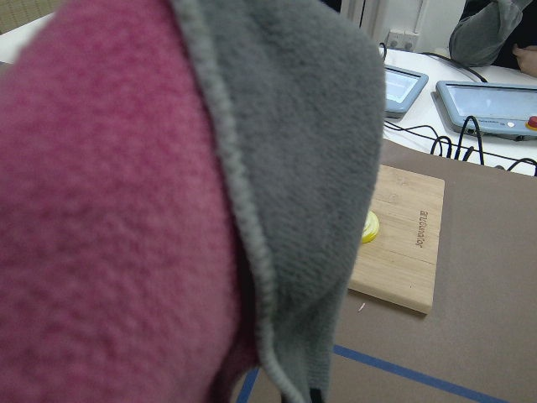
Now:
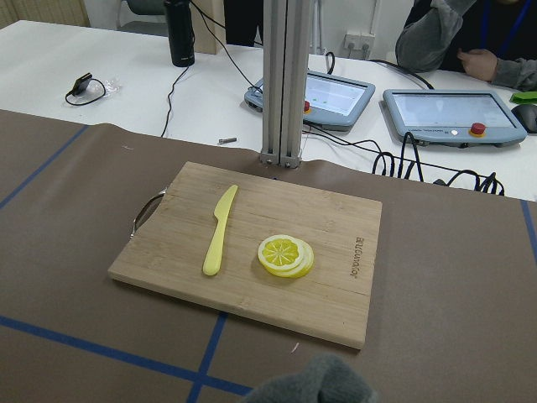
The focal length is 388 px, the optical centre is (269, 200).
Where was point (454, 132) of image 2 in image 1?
[510, 124]
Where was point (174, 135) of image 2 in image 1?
hidden
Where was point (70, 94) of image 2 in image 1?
hidden
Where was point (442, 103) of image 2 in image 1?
[497, 96]
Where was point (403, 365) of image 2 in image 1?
[469, 331]
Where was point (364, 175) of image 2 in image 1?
[424, 155]
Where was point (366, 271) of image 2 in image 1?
[431, 242]
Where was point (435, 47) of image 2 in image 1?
[492, 41]
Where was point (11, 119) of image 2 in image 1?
hidden
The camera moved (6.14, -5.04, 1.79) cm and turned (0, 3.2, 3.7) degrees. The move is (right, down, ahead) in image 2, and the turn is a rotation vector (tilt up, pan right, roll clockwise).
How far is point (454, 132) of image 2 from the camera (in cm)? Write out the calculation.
Same point in image 1: (510, 124)
Lens distortion: small
Without the rotation = (510, 124) rotated by (0, -3.2, -3.7) degrees = (476, 112)
Shift in x = 476 - 454 = 22 px
Pixels from centre = 476 - 269 = 207 px
Depth = (focal length * move right - pixels from centre * move ahead) / shift = (388 * 6.14 - 207 * 1.79) / 22 = (2382.32 - 370.53) / 22 = 2011.79 / 22 = 91.4 cm
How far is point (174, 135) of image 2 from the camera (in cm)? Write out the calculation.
Same point in image 1: hidden, so can't triangulate
Depth by eye ≈ 92.7 cm
